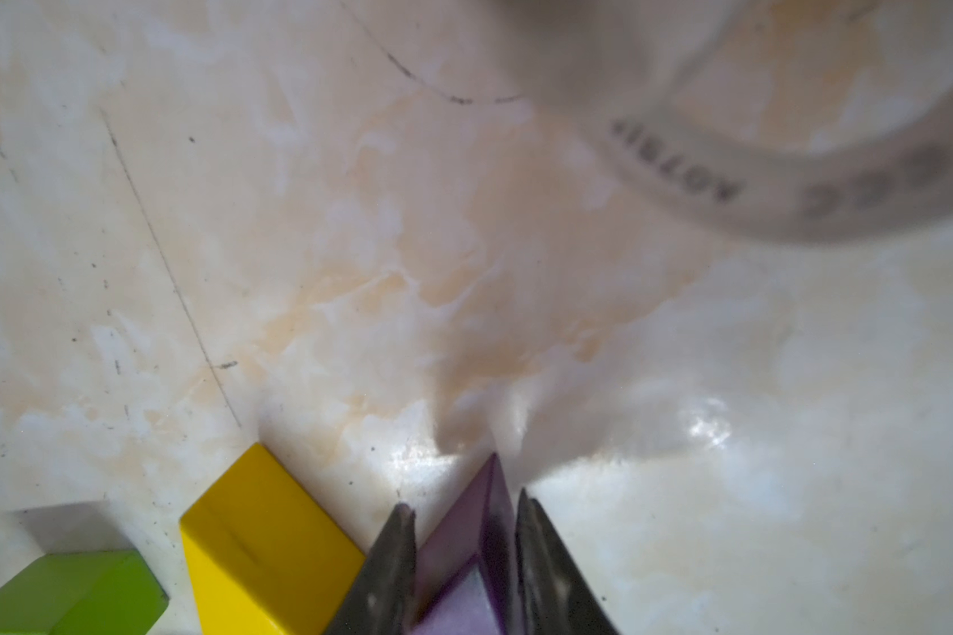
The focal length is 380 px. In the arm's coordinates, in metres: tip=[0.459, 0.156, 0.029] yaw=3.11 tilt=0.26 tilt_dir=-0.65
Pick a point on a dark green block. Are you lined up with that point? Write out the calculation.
Dark green block: pixel (83, 604)
Going straight down, the gripper lands at: (468, 524)
Offset right in the picture ≈ -0.138 m
Offset up in the picture ≈ -0.058 m
Picture right, in the arm's axes = (cos(yaw), sin(yaw)) = (cos(3.11), sin(3.11)) = (-1.000, 0.032)
Picture up, in the arm's axes = (-sin(yaw), cos(yaw)) = (-0.032, -1.000)
Move = offset right × picture right + offset up × picture up = -0.138 × (-1.000, 0.032) + (-0.058) × (-0.032, -1.000) = (0.140, 0.054) m
Goal = tip + move = (0.459, 0.156) + (0.140, 0.054) = (0.599, 0.210) m
Length of the move = √(0.140² + 0.054²) = 0.150 m
Lined up (within 0.02 m)? 0.150 ≥ 0.02, so no
